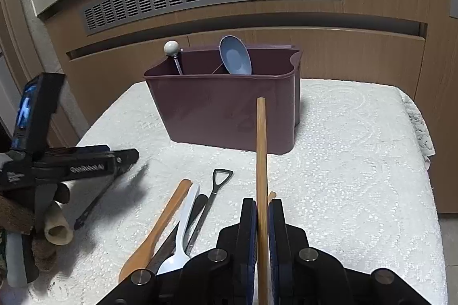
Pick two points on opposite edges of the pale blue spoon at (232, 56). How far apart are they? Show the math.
Actual span ≈ 3.5 cm
Opposite edges: (221, 60), (248, 52)
Apparent span = √((248 - 221)² + (60 - 52)²) = 28 px
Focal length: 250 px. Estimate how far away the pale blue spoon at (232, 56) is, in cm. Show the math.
Distance from the camera = focal length · actual span / apparent span = 250 · 3.5 / 28 = 31.2 cm
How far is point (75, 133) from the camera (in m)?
0.664
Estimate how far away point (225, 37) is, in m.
0.282
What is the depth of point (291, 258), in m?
0.072
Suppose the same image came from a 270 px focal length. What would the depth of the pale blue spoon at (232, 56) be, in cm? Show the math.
Distance from the camera = focal length · actual span / apparent span = 270 · 3.5 / 28 = 33.8 cm
